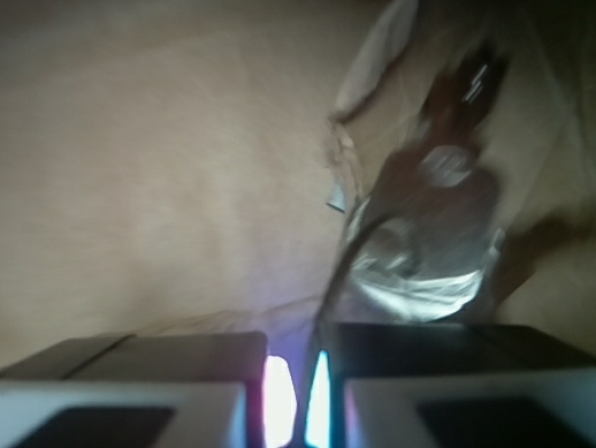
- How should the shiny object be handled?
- Grip gently and lift slowly.
- How much distance separates the camera from the spot at <426, 232>?
- Roughly 3 inches.
- Tell me the distance between the point at <276, 27> and the spot at <426, 232>.
- About 2 inches, straight-line.
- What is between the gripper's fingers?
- A thin, dark, cord-like strip runs between the fingers, but it's unclear whether they are gripping it.
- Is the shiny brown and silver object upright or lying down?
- It looks to be lying down.
